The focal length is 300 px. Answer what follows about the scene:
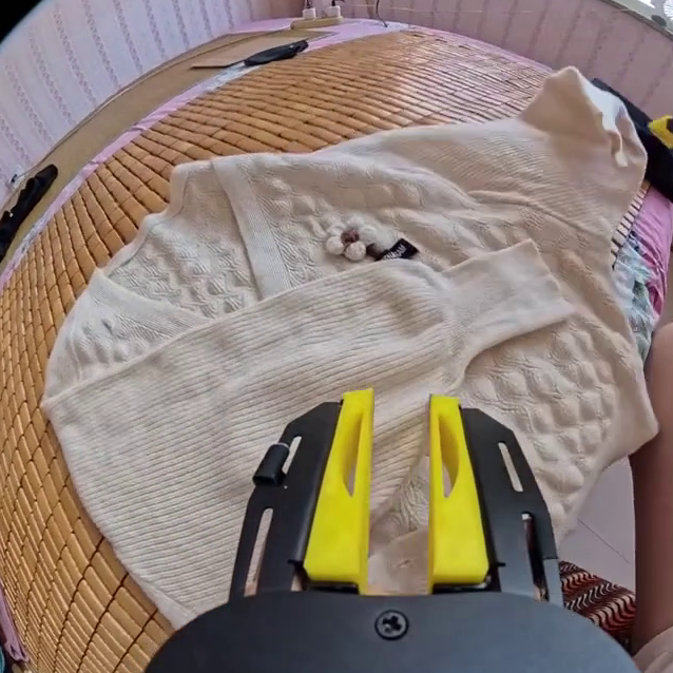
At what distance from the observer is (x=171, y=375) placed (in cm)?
22.6

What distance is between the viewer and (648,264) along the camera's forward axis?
9.58 inches

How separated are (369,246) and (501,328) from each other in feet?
0.433

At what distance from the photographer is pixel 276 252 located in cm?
27.7

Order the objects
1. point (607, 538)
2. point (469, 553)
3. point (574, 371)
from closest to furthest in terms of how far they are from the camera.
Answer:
1. point (469, 553)
2. point (574, 371)
3. point (607, 538)

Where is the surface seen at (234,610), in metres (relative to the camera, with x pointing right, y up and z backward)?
(-0.024, -0.052, -0.042)

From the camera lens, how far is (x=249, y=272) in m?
0.272

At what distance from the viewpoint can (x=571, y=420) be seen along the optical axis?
179mm

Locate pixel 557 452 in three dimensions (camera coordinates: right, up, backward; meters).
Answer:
(0.166, -0.084, -0.171)

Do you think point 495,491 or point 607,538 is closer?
point 495,491

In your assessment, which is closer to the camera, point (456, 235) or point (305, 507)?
point (305, 507)

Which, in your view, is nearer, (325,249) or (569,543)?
(325,249)

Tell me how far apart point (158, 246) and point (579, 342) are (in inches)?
17.87

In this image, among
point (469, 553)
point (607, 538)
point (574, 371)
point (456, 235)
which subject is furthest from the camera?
point (607, 538)

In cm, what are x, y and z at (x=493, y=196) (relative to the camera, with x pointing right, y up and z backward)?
(16.0, 16.0, -28.0)

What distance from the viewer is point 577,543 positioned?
0.506m

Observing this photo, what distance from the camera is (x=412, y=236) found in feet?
0.859

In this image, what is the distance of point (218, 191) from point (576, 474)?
472 millimetres

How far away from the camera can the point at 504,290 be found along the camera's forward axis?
22.3 centimetres

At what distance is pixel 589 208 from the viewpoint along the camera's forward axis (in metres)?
0.271

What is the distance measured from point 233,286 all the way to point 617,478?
43.32 inches

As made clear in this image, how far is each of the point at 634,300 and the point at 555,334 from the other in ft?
0.502

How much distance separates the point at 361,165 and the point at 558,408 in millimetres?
300
